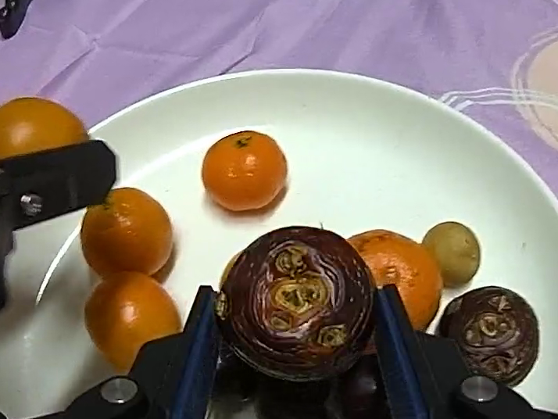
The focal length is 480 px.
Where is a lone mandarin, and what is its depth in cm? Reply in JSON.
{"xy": [244, 170], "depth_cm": 20.4}
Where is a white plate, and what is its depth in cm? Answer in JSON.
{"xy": [465, 137], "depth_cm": 21.0}
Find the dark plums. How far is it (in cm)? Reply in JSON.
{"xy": [332, 406], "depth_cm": 12.8}
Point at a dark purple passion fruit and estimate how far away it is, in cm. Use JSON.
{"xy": [297, 301], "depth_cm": 10.8}
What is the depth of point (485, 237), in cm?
19.7
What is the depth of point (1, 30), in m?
0.380
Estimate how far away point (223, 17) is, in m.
0.352
